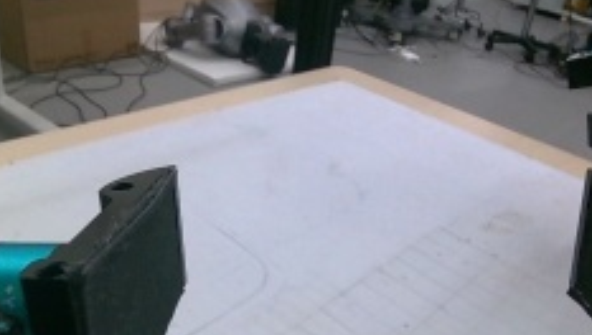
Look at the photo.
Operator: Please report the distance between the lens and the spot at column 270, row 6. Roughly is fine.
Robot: approx. 12 ft
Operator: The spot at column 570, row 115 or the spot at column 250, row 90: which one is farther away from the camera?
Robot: the spot at column 570, row 115
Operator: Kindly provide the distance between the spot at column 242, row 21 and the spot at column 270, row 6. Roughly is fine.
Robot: approx. 3 ft
